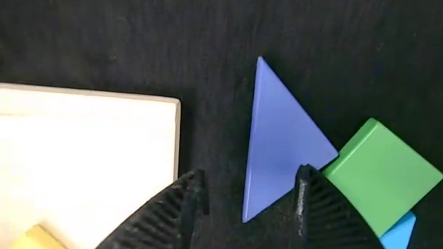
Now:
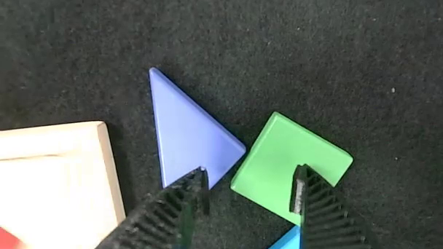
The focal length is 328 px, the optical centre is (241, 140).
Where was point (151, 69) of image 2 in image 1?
[260, 58]
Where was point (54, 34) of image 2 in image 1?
[159, 7]
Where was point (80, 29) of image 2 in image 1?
[188, 5]
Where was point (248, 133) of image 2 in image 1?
[339, 136]
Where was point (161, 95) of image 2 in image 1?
[266, 87]
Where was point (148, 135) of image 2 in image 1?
[236, 124]
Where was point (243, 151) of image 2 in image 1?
[335, 154]
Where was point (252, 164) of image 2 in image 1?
[342, 169]
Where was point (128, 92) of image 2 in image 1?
[225, 77]
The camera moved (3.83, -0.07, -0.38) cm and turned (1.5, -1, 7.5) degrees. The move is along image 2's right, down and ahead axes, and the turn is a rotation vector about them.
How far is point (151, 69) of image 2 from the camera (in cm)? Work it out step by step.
In image 1: (260, 58)
Lens distortion: small
Without the rotation = (260, 58) rotated by (-1.5, 1, -7.5) degrees = (255, 65)
Disparity in x = 255 − 151 = 104 px
Pixels from centre = 255 − 241 = 14 px
Depth = (focal length × move right − pixels from centre × move ahead) ÷ disparity = (328 × 3.83 − 14 × (-0.38)) ÷ 104 = (1256.24 − (-5.32)) ÷ 104 = 1261.56 ÷ 104 = 12.1 cm
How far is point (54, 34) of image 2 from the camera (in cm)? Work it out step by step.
In image 1: (159, 7)
Lens distortion: small
Without the rotation = (159, 7) rotated by (-1.5, 1, -7.5) degrees = (150, 29)
Disparity in x = 150 − 54 = 96 px
Pixels from centre = 150 − 241 = -91 px
Depth = (focal length × move right − pixels from centre × move ahead) ÷ disparity = (328 × 3.83 − (-91) × (-0.38)) ÷ 96 = (1256.24 − 34.58) ÷ 96 = 1221.66 ÷ 96 = 12.7 cm
